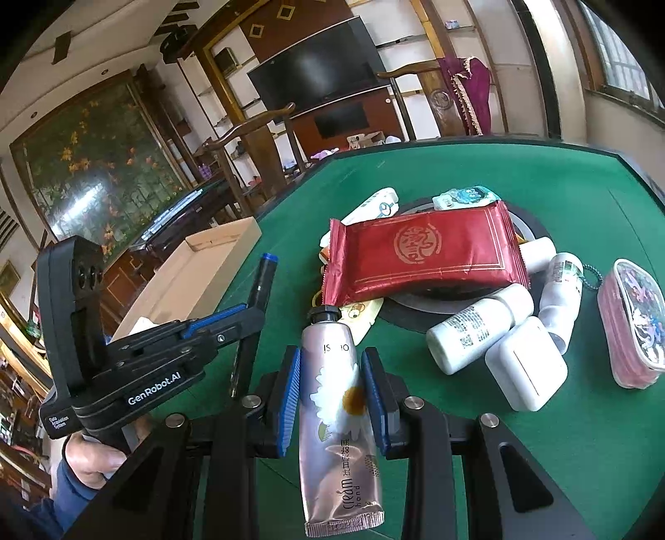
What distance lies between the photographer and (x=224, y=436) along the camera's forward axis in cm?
6.1

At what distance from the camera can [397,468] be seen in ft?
0.41

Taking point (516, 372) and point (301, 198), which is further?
point (301, 198)

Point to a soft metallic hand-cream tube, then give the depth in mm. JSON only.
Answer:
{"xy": [339, 416], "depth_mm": 92}

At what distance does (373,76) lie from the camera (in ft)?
4.89

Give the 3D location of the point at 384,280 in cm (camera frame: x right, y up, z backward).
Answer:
(4.4, 0.6, -19.9)

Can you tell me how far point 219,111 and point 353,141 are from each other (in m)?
1.70

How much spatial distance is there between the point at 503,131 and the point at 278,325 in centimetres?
214.3

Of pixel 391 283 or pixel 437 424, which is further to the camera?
pixel 391 283

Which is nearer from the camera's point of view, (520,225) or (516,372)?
(516,372)

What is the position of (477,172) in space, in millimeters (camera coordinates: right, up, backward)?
(252, 195, -347)

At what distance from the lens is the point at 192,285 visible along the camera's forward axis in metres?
0.40

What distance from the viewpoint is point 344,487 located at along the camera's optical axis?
0.235 feet

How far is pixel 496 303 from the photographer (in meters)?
0.15

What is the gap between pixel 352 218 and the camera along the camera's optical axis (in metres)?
0.31

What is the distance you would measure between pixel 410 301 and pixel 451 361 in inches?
3.35

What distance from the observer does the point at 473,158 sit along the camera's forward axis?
38.8 cm

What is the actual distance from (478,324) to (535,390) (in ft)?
0.19
